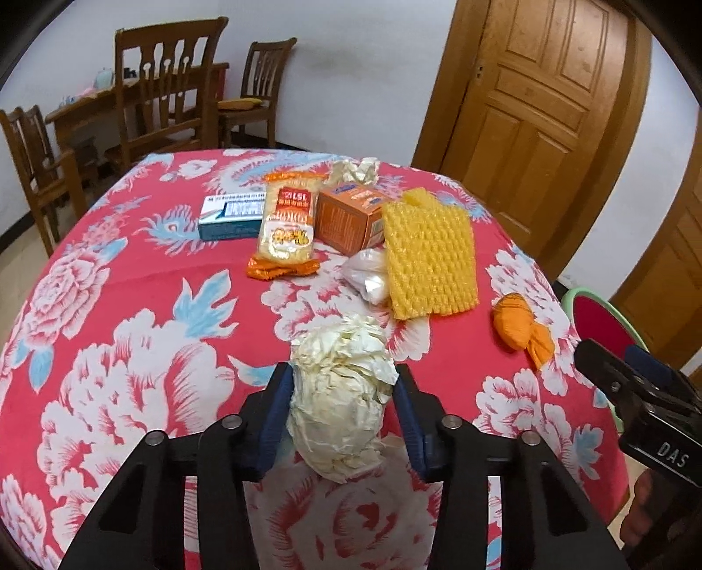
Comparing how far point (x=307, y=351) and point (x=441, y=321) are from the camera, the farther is point (x=441, y=321).
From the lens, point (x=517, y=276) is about two hundred fifty-six millimetres away.
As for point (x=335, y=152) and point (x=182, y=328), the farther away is point (x=335, y=152).
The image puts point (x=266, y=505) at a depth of ninety-four millimetres.
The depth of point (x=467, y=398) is one hundred fifty millimetres.
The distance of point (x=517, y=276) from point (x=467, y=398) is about one hundred eighty millimetres.
